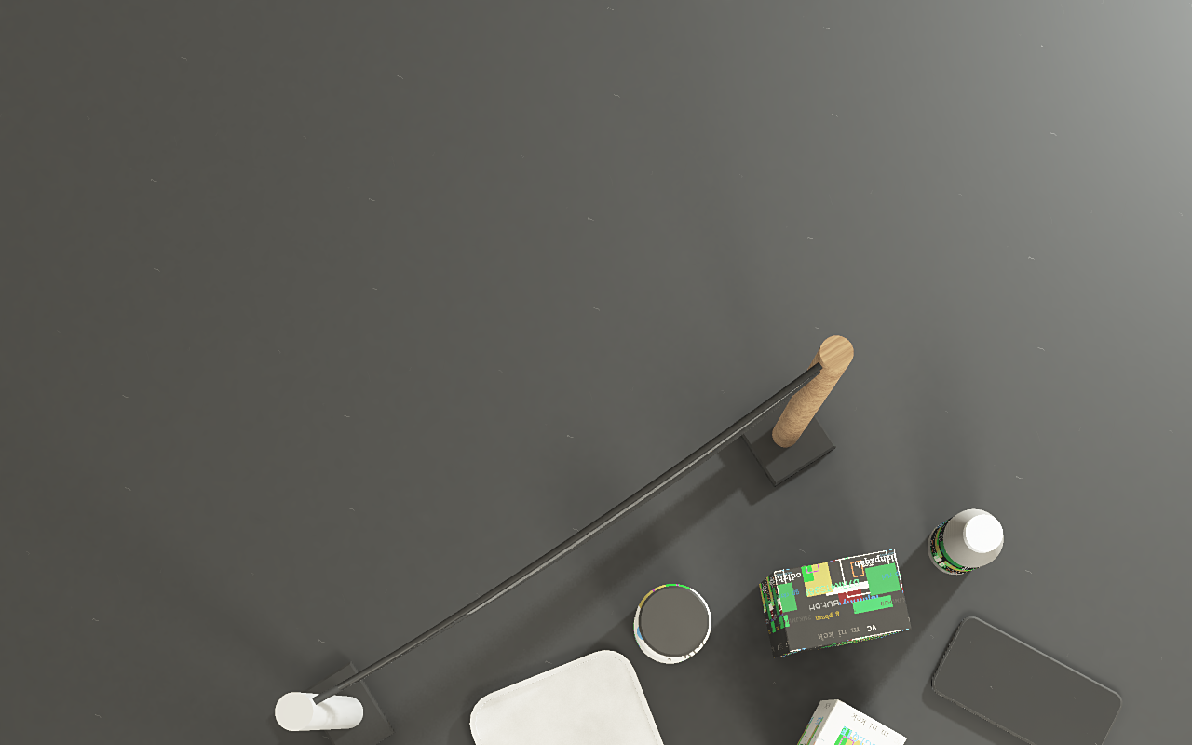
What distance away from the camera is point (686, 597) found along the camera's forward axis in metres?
1.665

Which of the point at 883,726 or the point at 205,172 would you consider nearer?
the point at 883,726

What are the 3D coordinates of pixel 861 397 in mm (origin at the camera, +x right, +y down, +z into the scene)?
(237, 22, 1813)

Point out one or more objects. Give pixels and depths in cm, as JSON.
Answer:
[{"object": "box", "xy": [834, 602], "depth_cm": 162.0}, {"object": "phone", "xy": [1023, 688], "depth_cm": 176.1}]

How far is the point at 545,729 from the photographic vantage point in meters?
1.763

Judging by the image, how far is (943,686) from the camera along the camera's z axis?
176.2 centimetres

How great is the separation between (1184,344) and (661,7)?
1.843 feet

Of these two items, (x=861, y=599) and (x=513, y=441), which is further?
(x=513, y=441)

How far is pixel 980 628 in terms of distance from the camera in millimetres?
1770

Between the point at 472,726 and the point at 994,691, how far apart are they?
0.452 m

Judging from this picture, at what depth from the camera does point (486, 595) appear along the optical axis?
1.522 m

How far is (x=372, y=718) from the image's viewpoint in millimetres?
1754

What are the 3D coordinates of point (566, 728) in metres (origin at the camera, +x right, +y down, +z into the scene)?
(-0.025, 0.308, 1.763)

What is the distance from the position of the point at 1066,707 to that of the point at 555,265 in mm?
592

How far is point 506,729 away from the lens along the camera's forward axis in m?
1.763

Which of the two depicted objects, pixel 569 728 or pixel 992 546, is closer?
pixel 992 546

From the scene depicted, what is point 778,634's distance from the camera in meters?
1.680

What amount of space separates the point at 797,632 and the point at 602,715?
0.233m
